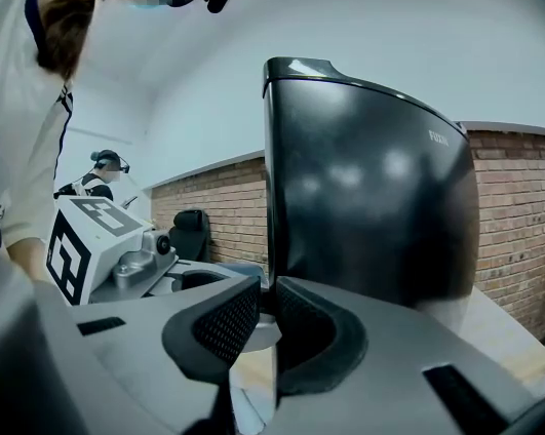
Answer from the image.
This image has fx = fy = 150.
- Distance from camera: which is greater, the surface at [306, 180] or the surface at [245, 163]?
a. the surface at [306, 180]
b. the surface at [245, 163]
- b
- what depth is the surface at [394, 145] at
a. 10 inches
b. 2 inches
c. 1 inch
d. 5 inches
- d
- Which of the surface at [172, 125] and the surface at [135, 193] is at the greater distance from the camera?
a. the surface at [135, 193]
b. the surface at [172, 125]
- a
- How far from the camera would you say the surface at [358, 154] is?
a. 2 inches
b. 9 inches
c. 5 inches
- c
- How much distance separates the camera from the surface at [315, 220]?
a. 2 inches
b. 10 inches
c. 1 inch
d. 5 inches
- d
